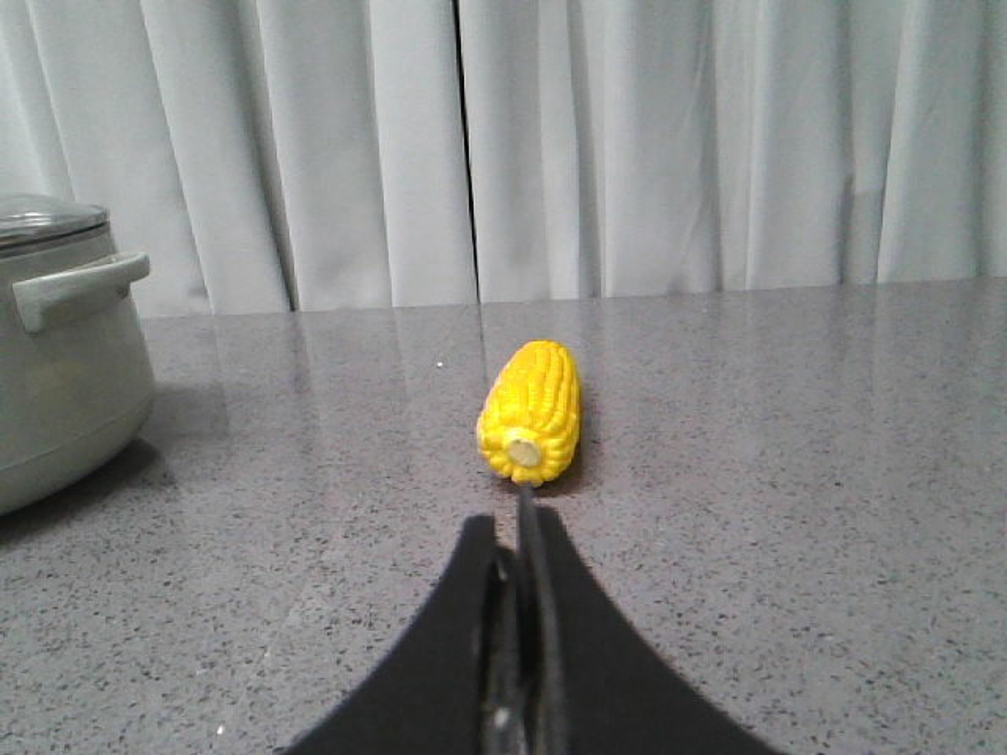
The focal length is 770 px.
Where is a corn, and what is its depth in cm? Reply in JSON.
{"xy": [529, 420], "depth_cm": 37.6}
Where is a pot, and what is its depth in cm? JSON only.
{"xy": [74, 362], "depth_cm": 39.8}
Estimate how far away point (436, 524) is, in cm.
36.5
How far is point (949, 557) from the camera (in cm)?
31.2
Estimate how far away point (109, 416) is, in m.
0.421
